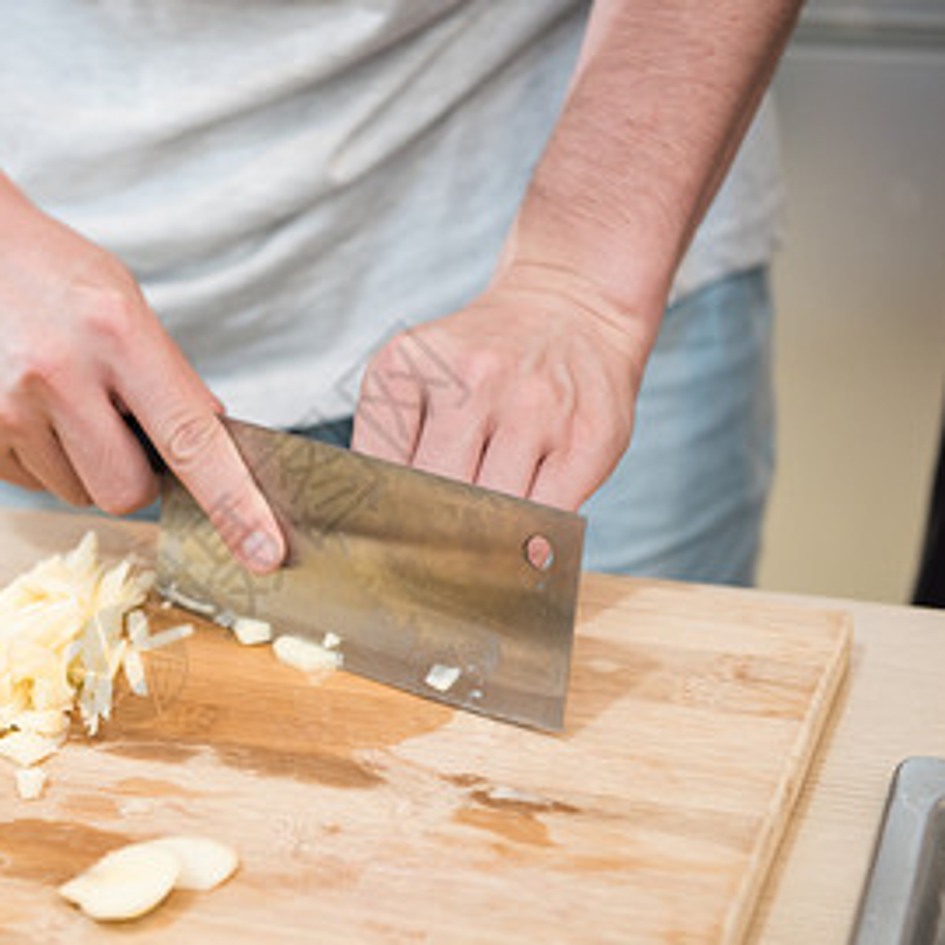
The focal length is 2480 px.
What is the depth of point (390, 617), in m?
1.038
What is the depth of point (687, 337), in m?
1.235
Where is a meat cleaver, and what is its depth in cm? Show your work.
Position in the image: (393, 575)
Endpoints: (162, 498), (572, 635)
Span in the image = √((572 − 162)² + (635 − 498)²) = 432 px
True span ≈ 17.8 cm
Distance = focal length × true span / span in the image = 2480 × 17.8 / 432 = 102.2 cm
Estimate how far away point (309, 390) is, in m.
1.208
